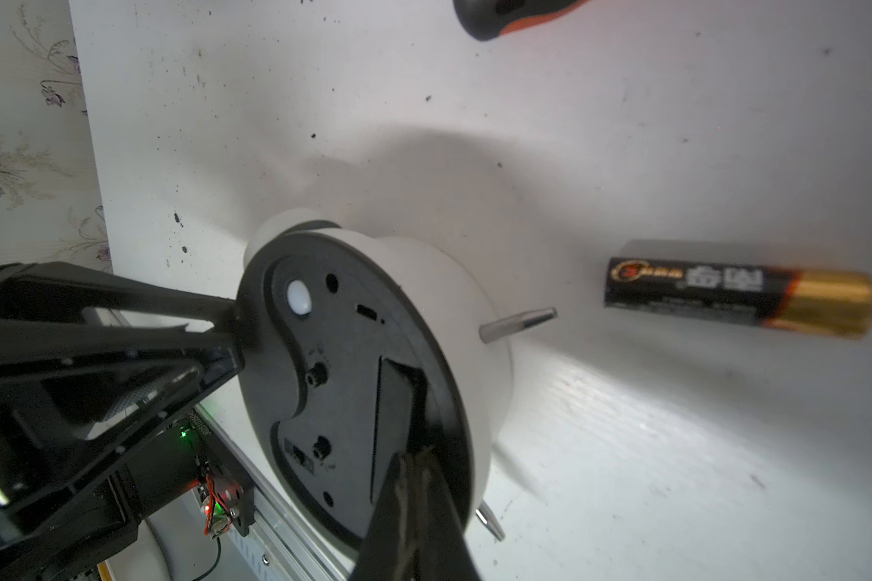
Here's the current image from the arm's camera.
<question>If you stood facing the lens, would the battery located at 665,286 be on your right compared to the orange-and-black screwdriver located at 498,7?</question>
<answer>no</answer>
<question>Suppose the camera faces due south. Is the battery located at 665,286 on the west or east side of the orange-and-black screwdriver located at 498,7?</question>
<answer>west</answer>
